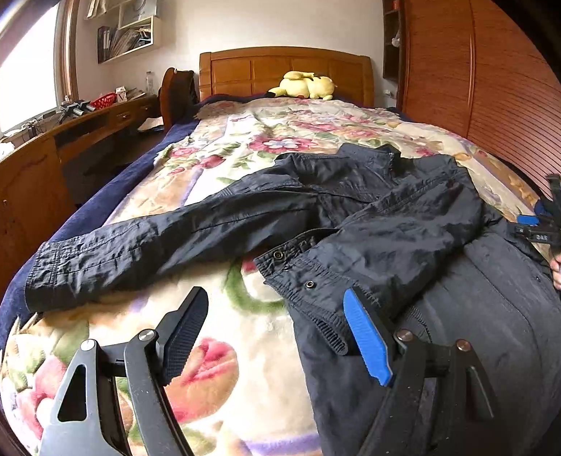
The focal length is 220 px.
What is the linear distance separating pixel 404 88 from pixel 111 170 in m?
1.968

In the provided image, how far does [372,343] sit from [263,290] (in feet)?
0.473

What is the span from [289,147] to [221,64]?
1279 millimetres

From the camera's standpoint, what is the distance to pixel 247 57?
127.1cm

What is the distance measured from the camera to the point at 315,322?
0.554 ft

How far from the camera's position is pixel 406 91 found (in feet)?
4.069

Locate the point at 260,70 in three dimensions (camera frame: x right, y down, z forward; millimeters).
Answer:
(-140, -1157, 1333)

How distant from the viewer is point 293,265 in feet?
0.744

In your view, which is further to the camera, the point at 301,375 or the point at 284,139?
the point at 284,139

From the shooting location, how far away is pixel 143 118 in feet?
3.968

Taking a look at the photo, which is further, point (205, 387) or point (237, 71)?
point (237, 71)

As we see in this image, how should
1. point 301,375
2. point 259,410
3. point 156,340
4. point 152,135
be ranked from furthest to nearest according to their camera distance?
point 152,135 > point 301,375 > point 259,410 > point 156,340

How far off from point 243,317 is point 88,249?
0.745 feet

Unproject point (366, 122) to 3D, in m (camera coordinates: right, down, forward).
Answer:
(0.441, -0.544, 0.993)

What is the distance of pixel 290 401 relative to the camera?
0.395 ft

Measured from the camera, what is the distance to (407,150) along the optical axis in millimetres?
620

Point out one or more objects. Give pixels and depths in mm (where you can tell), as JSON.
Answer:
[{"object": "floral blanket", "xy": [245, 143], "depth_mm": 607}, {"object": "black jacket", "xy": [390, 223]}, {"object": "dark bag", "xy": [178, 92], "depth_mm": 927}, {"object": "wooden headboard", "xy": [281, 71], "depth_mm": 1360}, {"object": "yellow plush toy", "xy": [305, 86], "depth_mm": 1273}, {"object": "slatted wooden wardrobe", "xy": [498, 81]}]

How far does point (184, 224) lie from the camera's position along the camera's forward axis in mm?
245
